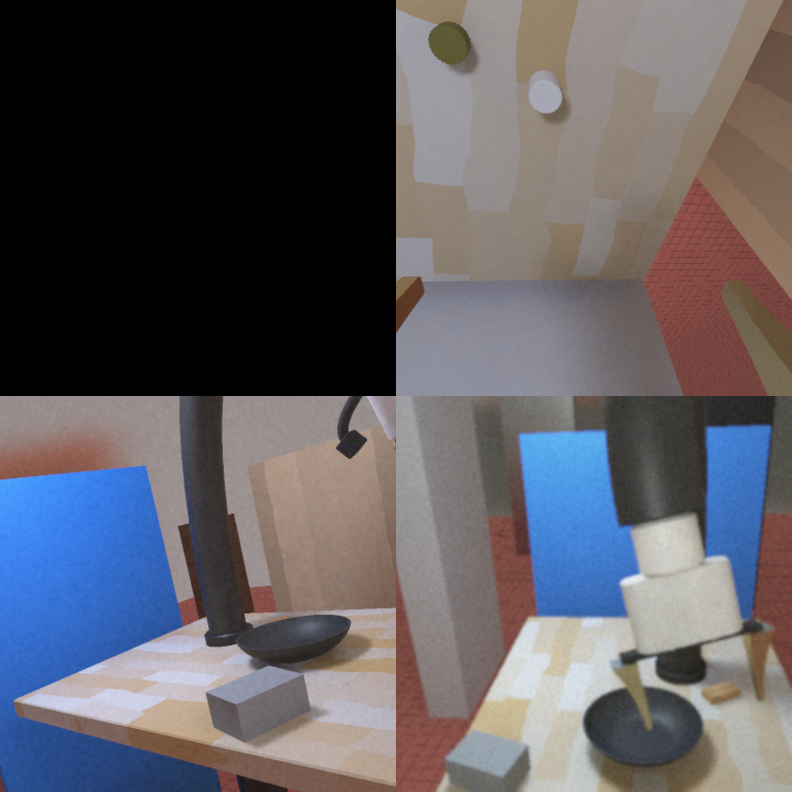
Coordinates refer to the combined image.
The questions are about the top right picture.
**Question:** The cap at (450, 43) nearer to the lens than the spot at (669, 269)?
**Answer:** yes

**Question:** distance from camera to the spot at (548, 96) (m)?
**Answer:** 0.230m

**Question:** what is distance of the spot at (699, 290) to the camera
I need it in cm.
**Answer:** 204.2cm

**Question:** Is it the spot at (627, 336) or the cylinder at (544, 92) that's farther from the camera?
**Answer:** the spot at (627, 336)

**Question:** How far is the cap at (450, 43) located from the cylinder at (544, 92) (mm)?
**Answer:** 72mm

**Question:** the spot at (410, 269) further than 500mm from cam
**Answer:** no

